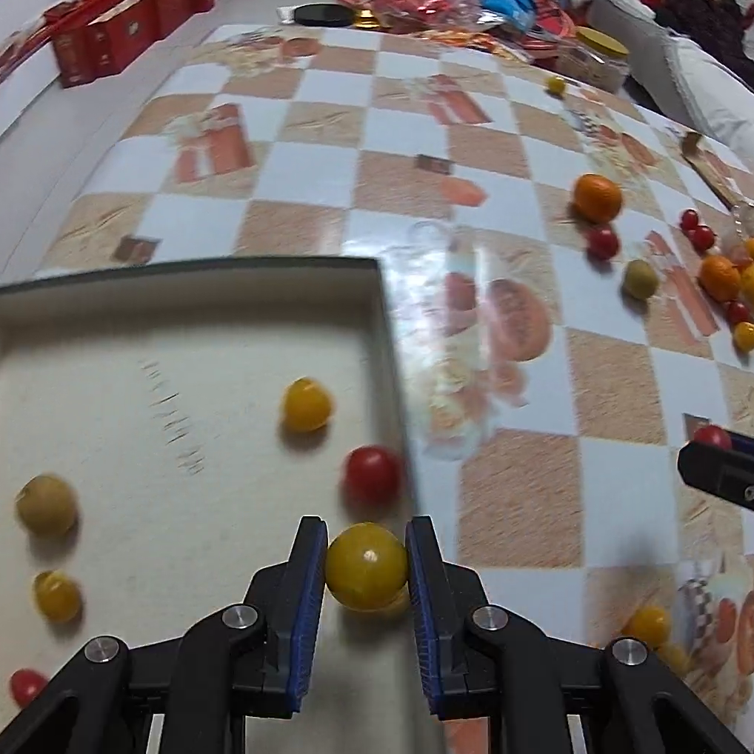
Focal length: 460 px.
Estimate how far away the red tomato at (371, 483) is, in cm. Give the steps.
Physical size ~ 2.5 cm
Opposite edges: (368, 507), (376, 445)
Size in pixels = sqrt((376 - 368)**2 + (507 - 445)**2) = 63 px
Depth = focal length * physical size / size in pixels = 460 * 2.5 / 63 = 18.3 cm
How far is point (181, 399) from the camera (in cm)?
19.3
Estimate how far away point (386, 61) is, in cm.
34.8
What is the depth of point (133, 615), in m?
0.155
